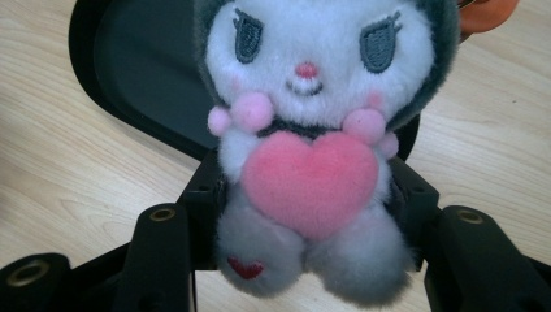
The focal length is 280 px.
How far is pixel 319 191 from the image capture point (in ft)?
0.207

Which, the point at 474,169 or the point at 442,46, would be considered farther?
the point at 474,169

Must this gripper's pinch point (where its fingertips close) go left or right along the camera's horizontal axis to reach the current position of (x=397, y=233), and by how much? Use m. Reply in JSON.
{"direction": "right", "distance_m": 0.022}

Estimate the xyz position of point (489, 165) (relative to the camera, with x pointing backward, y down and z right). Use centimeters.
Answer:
(-23.3, 0.8, 17.8)

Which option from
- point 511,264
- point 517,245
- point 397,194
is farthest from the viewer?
point 517,245

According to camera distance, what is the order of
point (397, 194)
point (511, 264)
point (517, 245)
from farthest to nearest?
point (517, 245), point (397, 194), point (511, 264)

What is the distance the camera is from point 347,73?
0.064 meters

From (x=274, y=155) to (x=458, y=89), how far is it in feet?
0.787

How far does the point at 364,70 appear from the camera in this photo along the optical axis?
2.52 inches

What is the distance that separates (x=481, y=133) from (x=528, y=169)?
0.047m

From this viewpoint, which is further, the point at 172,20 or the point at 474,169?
the point at 172,20

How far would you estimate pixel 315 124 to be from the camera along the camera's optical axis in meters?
0.069

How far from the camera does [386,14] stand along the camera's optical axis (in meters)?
0.061

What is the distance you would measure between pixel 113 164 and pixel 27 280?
22.7cm

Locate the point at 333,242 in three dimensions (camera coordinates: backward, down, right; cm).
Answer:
(-6.6, 2.0, 1.4)

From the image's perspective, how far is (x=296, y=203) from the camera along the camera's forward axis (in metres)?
0.064

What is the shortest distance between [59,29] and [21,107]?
8.2cm

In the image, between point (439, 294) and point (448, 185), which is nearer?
point (439, 294)

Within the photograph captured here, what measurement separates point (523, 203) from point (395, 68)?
0.248 m

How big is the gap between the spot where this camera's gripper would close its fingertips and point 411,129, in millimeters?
141

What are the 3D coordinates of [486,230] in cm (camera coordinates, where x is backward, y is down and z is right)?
(-6.3, 1.7, 4.7)

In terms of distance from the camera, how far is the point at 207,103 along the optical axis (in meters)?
0.250

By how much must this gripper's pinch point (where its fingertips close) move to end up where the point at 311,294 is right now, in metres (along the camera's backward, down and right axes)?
(-0.122, 0.109, 0.021)

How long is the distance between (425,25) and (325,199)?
0.146 feet

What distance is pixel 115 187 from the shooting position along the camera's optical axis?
0.252 m

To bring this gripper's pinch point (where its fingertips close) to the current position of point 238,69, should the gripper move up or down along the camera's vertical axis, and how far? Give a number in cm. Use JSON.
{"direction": "up", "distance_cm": 2.8}

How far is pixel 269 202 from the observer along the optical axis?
0.066 m
